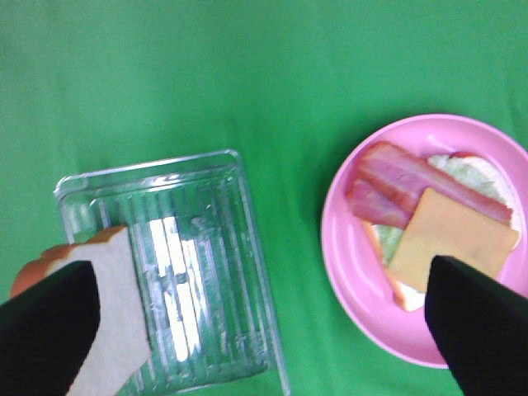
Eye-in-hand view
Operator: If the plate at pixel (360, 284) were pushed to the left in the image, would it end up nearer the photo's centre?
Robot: yes
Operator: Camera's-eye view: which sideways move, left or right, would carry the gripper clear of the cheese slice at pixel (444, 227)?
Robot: left
